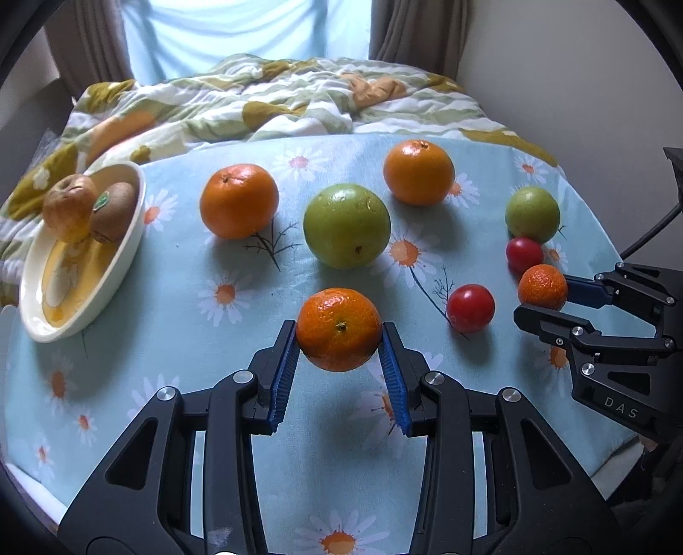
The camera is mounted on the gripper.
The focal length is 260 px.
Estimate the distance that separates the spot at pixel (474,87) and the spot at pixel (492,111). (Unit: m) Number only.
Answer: 0.180
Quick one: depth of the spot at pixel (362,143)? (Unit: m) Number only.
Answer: 0.257
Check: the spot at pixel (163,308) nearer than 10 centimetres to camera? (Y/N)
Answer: N
